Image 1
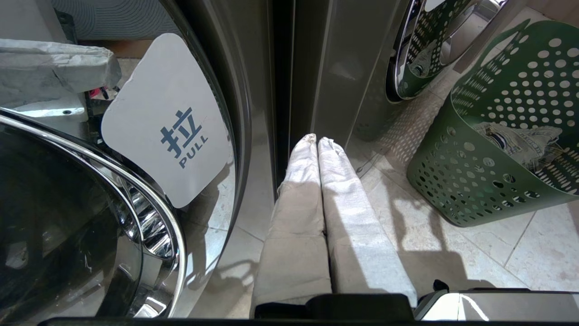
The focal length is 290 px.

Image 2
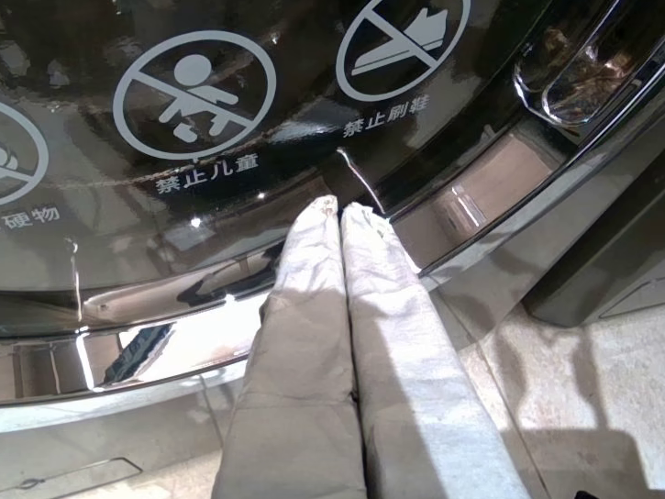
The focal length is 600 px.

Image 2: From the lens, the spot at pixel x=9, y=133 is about 17.3 cm away.
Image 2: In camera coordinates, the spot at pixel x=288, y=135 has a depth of 22.5 cm.
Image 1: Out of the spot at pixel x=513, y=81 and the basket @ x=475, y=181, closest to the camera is the basket @ x=475, y=181.
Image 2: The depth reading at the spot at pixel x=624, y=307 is 74.5 cm.
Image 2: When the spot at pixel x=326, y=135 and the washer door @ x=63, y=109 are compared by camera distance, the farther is the spot at pixel x=326, y=135.
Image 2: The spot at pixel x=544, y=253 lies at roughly 50.5 cm from the camera.
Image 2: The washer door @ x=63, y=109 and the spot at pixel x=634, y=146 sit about 31.8 cm from each other.
